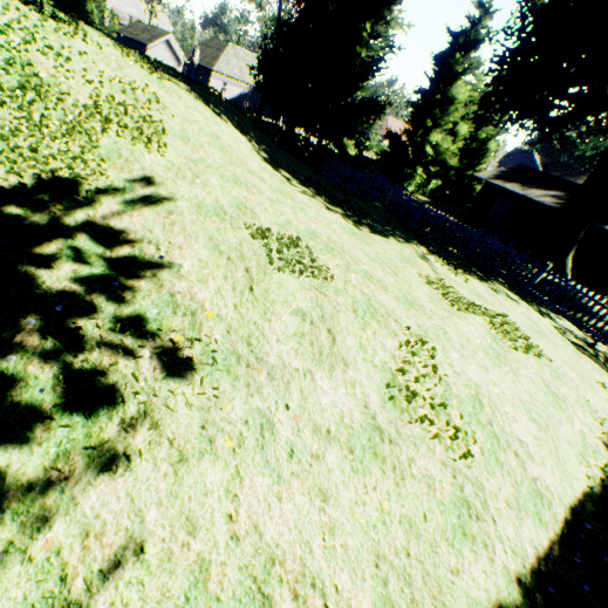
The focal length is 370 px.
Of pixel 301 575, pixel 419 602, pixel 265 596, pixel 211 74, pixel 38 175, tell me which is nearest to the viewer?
pixel 265 596

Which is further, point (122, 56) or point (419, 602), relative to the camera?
point (122, 56)

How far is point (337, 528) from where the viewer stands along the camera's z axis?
3.80 metres

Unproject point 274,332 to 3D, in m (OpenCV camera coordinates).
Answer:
(-0.39, 0.36, 4.78)

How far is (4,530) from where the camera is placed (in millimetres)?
2525

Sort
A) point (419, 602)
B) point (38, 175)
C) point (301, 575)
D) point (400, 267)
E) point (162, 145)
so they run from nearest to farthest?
point (301, 575) < point (419, 602) < point (38, 175) < point (162, 145) < point (400, 267)

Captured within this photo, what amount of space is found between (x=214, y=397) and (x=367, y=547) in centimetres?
217

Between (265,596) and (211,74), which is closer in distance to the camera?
(265,596)

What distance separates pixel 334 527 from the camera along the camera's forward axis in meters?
3.78

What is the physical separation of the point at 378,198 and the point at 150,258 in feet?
52.7

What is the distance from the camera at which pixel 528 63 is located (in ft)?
82.6

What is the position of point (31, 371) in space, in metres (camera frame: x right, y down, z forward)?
(-2.44, 0.60, 3.18)

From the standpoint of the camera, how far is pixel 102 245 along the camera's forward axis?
4.69 metres

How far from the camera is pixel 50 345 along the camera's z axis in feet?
11.1

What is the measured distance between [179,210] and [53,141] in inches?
82.3

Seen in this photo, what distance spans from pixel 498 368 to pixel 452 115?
3569 centimetres

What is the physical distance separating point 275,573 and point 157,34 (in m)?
61.7

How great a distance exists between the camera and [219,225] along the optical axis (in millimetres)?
5708

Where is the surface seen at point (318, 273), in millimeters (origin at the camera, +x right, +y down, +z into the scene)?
(200, -487, 5957)

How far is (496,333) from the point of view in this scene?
26.9 feet

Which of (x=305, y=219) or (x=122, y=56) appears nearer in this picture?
(x=305, y=219)

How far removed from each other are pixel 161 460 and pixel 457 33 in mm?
42341

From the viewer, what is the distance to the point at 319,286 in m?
5.66
